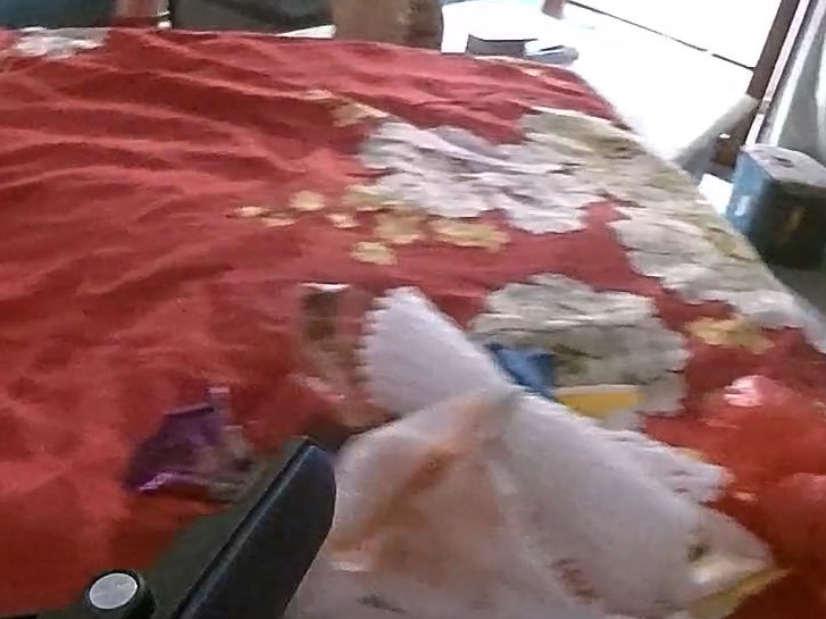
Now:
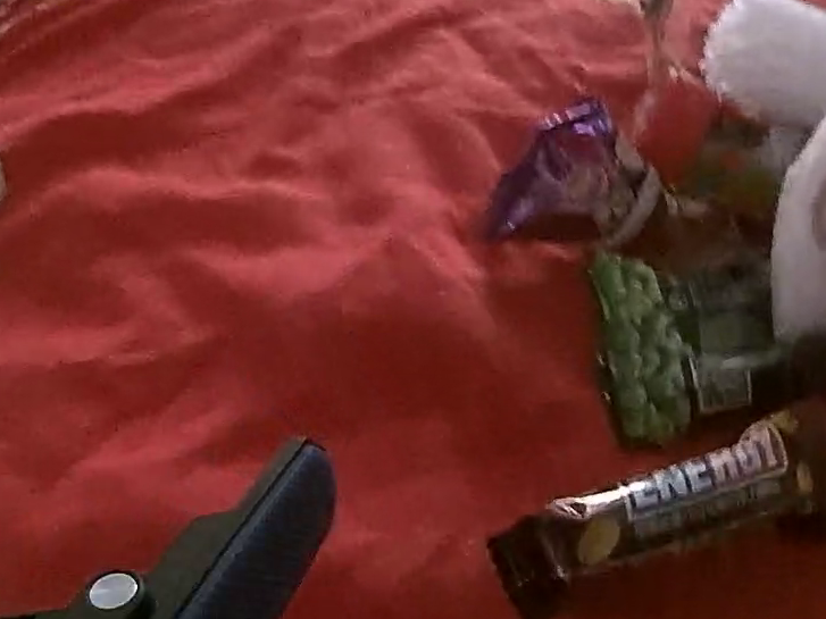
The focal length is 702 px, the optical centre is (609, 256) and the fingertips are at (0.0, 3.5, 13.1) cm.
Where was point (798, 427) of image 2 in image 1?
out of view
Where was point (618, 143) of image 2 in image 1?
[229, 434]
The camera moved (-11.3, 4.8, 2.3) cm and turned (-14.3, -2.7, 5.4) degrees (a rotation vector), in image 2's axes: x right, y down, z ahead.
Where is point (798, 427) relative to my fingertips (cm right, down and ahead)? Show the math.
In image 1: out of view, so can't triangulate
Depth by eye ≈ 14.8 cm
Right of the camera ≈ 4.2 cm
Down from the camera ≈ 3.8 cm
From the fingertips = (right, down, depth) - fingertips = (4.2, 3.8, 14.8) - (0.0, 3.5, 13.1) = (4.2, 0.3, 1.7) cm
Would closing now pinch that exact spot? no
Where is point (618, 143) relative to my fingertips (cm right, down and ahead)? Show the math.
In image 1: (229, 434)
Lens distortion: too large to triangulate
Depth by eye ≈ 19.1 cm
Right of the camera = (x - centre x) × depth / focal length = (618 - 609) × 19.1 / 702 = 0.2 cm
Down from the camera = (y - centre y) × depth / focal length = (143 - 256) × 19.1 / 702 = -3.1 cm
From the fingertips = (right, down, depth) - fingertips = (0.2, -3.1, 19.1) - (0.0, 3.5, 13.1) = (0.2, -6.6, 6.0) cm
Would closing now pinch that exact spot? no
